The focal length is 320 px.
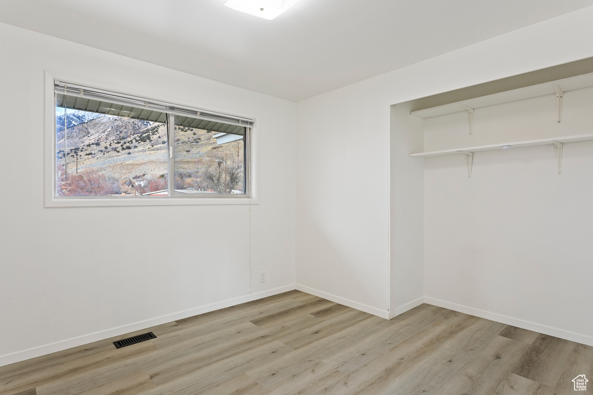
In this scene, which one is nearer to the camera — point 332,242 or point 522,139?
point 522,139

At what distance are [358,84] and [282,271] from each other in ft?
8.00

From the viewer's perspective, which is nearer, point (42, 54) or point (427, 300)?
point (42, 54)

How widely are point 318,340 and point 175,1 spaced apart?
2.78m

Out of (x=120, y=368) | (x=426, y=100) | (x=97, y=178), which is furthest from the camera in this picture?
(x=426, y=100)

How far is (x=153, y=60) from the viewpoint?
2.95m

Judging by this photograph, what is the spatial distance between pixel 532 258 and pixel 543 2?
2.06 m

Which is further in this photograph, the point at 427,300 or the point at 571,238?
the point at 427,300

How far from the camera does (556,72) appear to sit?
2.68 meters

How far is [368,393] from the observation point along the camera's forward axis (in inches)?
79.0

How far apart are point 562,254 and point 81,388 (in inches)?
149

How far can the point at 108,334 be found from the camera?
2.73 meters

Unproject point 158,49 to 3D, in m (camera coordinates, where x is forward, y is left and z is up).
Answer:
(2.72, 1.18, 1.27)

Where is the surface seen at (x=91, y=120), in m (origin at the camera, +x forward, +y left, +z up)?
(2.83, 1.82, 0.68)

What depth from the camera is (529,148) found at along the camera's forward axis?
114 inches

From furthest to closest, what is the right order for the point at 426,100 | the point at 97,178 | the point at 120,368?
the point at 426,100, the point at 97,178, the point at 120,368

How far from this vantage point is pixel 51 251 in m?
2.50

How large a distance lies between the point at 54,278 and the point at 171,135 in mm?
1601

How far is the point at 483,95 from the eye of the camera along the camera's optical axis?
3.08 meters

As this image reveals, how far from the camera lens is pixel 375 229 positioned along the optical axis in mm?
3338

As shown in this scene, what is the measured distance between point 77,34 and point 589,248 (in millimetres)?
4425

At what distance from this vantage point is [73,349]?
2.54 metres

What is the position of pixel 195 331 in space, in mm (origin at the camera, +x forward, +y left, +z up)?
(2902, 918, -1223)
